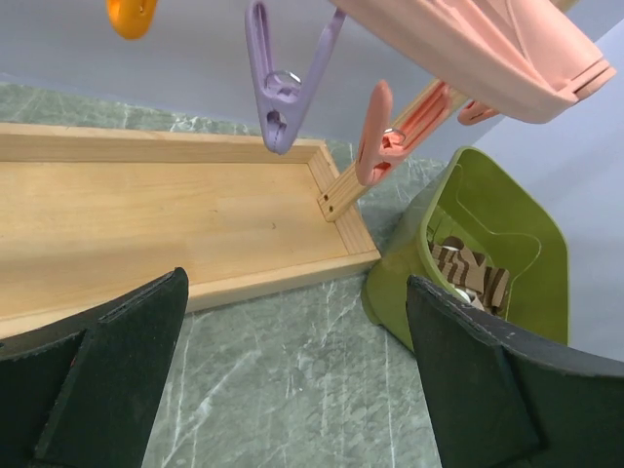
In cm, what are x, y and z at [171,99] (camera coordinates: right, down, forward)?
(-21.7, -21.3, 59.1)

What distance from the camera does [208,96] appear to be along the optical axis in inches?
23.86

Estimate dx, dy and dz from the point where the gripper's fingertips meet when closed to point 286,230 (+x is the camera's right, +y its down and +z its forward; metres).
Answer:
(-0.032, -0.027, 0.440)

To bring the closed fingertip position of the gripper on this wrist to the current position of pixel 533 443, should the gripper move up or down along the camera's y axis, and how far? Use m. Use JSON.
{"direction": "down", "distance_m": 0.019}

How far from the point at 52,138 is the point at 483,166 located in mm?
683

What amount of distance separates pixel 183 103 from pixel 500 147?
723 millimetres

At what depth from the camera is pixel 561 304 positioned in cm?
59.2

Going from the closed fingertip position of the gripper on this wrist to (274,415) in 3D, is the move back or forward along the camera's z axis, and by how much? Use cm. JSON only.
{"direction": "forward", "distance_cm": 29.5}

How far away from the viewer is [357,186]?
0.575 m

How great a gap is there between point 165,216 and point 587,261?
0.795 metres

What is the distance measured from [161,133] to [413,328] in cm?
46.9

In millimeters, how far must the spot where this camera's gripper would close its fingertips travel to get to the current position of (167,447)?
328

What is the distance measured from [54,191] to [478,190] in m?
0.705

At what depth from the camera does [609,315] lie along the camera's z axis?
2.389 ft

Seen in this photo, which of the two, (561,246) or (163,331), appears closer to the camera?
(163,331)

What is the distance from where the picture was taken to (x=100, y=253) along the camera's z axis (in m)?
0.436

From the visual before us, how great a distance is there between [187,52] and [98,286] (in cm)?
33.8

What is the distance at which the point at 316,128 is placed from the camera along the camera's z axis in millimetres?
746

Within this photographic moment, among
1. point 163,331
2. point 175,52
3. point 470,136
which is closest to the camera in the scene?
point 163,331

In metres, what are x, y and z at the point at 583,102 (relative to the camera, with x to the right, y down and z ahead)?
(0.550, -0.269, 0.760)

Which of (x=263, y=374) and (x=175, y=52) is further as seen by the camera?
(x=175, y=52)

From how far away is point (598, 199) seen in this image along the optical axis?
74.2cm

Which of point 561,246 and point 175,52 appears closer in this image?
point 175,52

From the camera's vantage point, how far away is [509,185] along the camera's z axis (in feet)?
2.353

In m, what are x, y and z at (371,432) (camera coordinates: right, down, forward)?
(0.080, 0.256, 0.496)

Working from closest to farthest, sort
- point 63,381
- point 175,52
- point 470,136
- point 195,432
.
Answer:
point 63,381 → point 195,432 → point 175,52 → point 470,136

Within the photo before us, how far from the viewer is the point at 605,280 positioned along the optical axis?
28.84 inches
